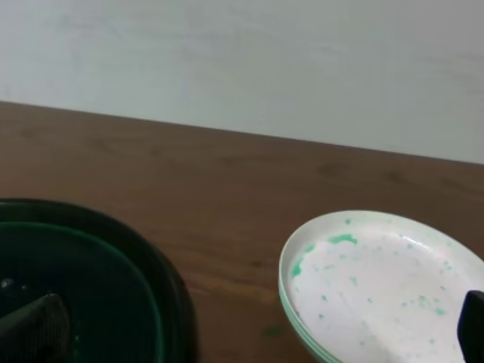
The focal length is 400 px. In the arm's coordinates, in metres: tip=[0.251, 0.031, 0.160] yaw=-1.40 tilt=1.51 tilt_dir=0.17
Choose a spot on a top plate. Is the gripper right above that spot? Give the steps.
Top plate: at (388, 294)
Where the gripper would land: below the image
Offset right in the image: about 0.114 m
Offset up in the image: about 0.178 m
Image right, in the arm's axes = (cos(yaw), sin(yaw)) = (cos(-1.40), sin(-1.40)) = (0.170, -0.985)
Image up, in the arm's axes = (-sin(yaw), cos(yaw)) = (0.985, 0.170)
Move = offset right * image right + offset up * image up = 0.114 * (0.170, -0.985) + 0.178 * (0.985, 0.170) = (0.195, -0.082) m
Goal = tip + move = (0.251, 0.031) + (0.195, -0.082) = (0.446, -0.051) m
Length of the move = sqrt(0.195^2 + (-0.082)^2) = 0.212 m
Lined up (within 0.02 m)? 0.212 >= 0.02, so no
